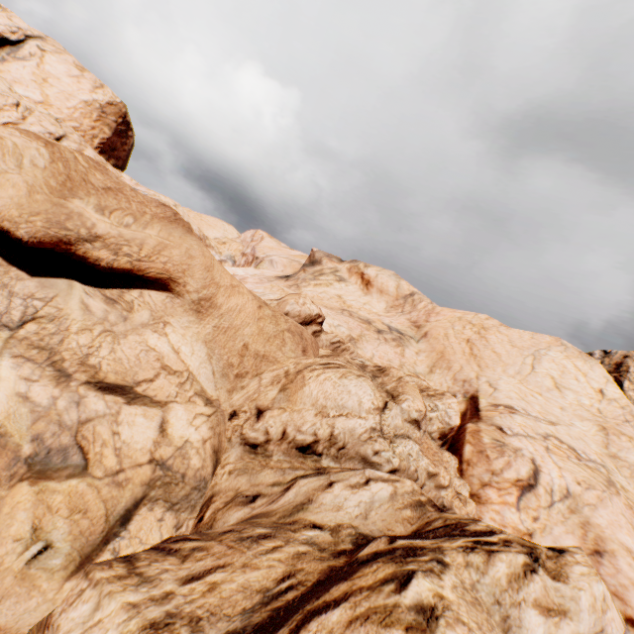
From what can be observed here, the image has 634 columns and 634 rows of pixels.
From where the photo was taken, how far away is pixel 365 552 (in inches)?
186

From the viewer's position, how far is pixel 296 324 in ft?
48.4

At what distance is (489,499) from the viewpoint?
42.3 feet

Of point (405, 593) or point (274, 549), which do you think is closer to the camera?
point (405, 593)

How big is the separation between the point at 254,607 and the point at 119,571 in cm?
212

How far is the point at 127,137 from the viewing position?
2662 inches

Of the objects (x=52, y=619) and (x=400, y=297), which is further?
(x=400, y=297)

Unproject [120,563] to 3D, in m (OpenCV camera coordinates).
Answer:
(-2.95, 3.69, 4.75)

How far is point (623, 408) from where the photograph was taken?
1705 cm

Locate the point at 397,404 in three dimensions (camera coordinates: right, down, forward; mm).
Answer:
(2796, 3036, 10977)

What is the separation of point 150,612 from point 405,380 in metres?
10.1

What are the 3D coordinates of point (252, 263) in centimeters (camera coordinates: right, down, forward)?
(-979, -815, 4784)

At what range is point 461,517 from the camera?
630 centimetres

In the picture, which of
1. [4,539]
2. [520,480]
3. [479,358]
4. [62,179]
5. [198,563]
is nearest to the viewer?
[198,563]

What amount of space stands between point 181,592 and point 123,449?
416 centimetres

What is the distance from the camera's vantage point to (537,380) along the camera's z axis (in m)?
18.6

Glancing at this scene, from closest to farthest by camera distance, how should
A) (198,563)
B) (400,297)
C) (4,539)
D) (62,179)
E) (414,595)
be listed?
(414,595)
(198,563)
(4,539)
(62,179)
(400,297)

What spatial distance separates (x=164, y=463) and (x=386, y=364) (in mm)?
15745

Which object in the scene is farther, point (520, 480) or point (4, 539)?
point (520, 480)

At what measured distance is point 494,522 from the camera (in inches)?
494

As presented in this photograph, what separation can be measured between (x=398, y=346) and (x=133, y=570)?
21418mm

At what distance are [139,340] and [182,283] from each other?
2432 millimetres

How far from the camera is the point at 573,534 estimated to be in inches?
451
